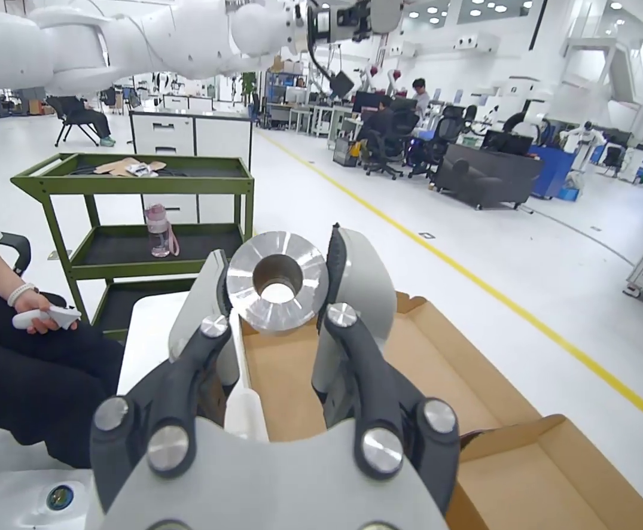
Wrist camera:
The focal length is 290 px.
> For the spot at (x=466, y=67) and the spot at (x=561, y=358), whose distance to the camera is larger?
spot at (x=466, y=67)
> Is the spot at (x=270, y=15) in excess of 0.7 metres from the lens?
No
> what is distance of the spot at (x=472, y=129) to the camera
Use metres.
3.79
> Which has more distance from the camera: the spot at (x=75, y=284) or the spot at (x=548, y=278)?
spot at (x=548, y=278)
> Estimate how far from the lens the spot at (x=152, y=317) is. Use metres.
0.60
